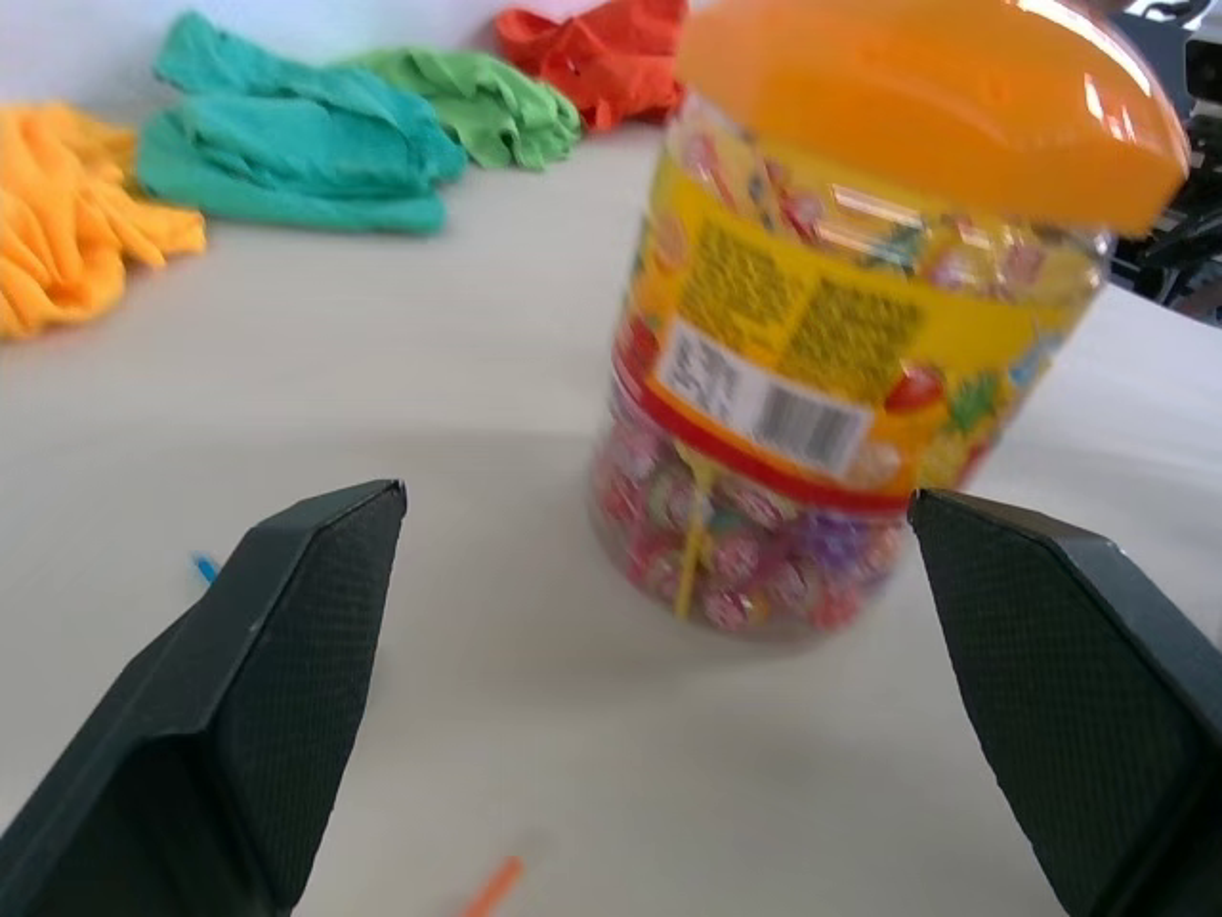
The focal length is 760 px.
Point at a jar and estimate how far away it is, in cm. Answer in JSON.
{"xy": [888, 205], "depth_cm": 16.1}
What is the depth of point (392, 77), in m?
0.613
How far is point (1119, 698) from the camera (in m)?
0.063
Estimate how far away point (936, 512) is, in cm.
10.0
